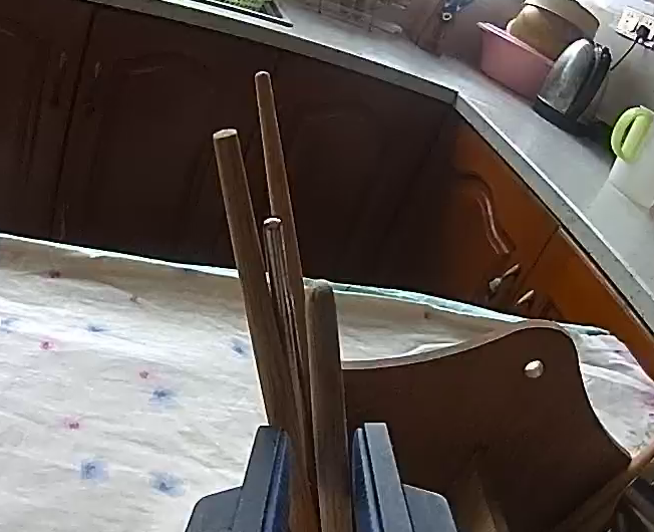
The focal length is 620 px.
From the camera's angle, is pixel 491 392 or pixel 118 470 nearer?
pixel 491 392

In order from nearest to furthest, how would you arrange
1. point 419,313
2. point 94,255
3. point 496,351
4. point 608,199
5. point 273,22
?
1. point 496,351
2. point 94,255
3. point 419,313
4. point 608,199
5. point 273,22

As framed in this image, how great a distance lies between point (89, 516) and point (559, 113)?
135.1 cm

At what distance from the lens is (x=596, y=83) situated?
50.28 inches

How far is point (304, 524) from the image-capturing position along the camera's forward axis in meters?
0.139

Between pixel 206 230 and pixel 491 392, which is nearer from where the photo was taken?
pixel 491 392

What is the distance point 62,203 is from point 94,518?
1060mm

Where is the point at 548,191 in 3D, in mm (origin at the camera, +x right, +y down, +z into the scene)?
(332, -113, 886)

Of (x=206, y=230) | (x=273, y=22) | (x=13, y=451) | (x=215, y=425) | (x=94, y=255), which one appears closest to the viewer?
(x=13, y=451)

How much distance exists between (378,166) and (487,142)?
0.891 ft

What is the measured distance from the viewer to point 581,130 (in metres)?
1.379

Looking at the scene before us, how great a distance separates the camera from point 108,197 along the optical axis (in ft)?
3.978

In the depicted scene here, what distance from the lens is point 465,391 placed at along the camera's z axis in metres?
0.198

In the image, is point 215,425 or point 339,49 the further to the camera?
point 339,49

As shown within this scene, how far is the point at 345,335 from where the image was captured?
1.518ft

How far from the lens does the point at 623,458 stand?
0.698 feet

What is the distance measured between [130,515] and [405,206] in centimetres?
110.4

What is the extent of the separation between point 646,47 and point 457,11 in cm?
52.0

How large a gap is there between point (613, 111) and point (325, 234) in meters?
0.855

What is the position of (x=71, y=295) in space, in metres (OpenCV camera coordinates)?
(-0.170, 0.019, 0.389)

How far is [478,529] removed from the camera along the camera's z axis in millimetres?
182

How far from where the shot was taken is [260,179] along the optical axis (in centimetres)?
125.0

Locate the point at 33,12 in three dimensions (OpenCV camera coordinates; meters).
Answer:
(-0.521, -0.458, 0.956)
